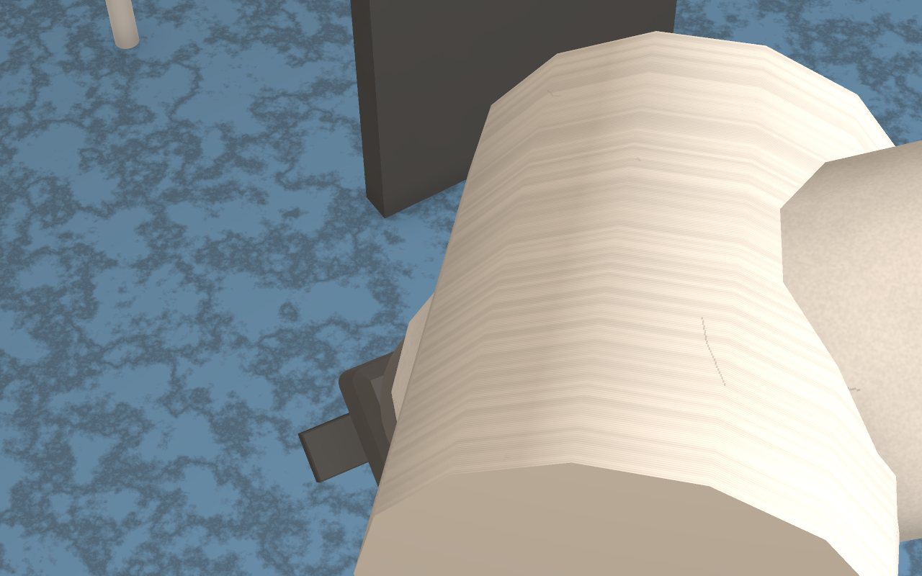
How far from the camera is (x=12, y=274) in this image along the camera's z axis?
5.367ft

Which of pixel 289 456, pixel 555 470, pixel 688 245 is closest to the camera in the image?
pixel 555 470

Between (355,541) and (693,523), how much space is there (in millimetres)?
1170

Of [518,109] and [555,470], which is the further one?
[518,109]

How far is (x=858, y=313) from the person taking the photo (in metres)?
0.300

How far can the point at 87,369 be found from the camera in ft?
5.104

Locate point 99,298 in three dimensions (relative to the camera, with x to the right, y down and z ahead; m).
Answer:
(-0.364, 0.010, 1.614)

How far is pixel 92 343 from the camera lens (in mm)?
1576

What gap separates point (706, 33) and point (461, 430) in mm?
1631

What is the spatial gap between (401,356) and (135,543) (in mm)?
1083

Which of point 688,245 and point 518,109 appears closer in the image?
point 688,245

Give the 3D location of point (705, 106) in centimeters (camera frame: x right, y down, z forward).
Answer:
(5.0, -3.7, 33.0)

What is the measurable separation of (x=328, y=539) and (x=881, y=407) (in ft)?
3.818

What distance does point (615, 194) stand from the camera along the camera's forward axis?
0.315 m

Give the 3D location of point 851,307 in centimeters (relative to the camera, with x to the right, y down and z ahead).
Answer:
(7.3, 0.4, 30.1)

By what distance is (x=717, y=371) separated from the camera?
0.286 m

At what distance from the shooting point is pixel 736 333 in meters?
0.292

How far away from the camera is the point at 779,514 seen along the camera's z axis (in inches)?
10.78

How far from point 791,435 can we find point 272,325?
4.354ft

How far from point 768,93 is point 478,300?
7.6cm

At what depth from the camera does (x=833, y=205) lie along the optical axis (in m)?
0.313

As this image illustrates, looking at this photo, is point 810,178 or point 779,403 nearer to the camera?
point 779,403

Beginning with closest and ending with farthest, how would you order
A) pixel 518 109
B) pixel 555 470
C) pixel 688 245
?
1. pixel 555 470
2. pixel 688 245
3. pixel 518 109
